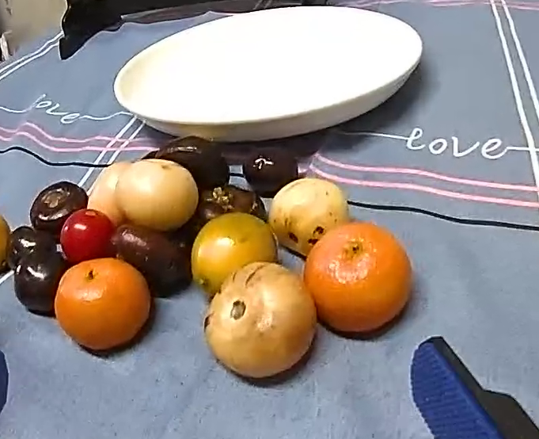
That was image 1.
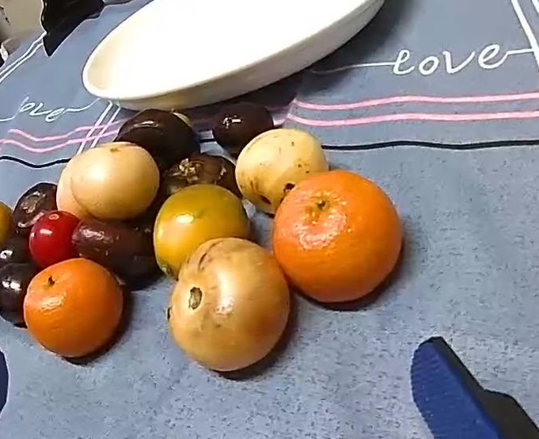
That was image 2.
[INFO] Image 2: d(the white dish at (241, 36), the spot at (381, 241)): 25.5 cm
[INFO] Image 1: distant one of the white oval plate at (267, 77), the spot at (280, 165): the white oval plate at (267, 77)
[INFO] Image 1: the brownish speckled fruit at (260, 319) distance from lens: 17.7 cm
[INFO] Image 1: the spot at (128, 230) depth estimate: 22.2 cm
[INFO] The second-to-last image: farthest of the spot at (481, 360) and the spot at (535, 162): the spot at (535, 162)
